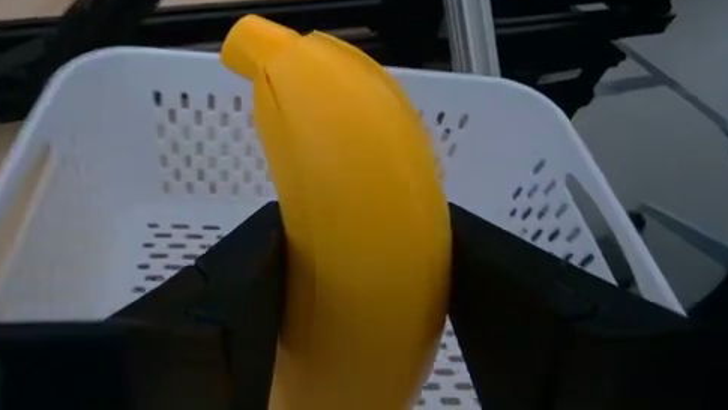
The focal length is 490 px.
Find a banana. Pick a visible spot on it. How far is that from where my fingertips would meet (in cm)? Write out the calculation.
Where the fingertips would meet: at (362, 229), depth ~ 11.0 cm
Banana: at (351, 200), depth ~ 8.4 cm
Forward = object depth - fingertip depth = 8.4 - 11.0 = -2.6 cm
Right of the fingertips ~ -0.4 cm
Down from the fingertips ~ -0.9 cm
Total distance = sqrt(forward**2 + right**2 + down**2) = sqrt((-2.6)**2 + (-0.4)**2 + (-0.9)**2) = 2.8 cm
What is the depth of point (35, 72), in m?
0.260
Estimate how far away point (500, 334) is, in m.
0.076
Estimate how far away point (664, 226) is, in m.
1.315
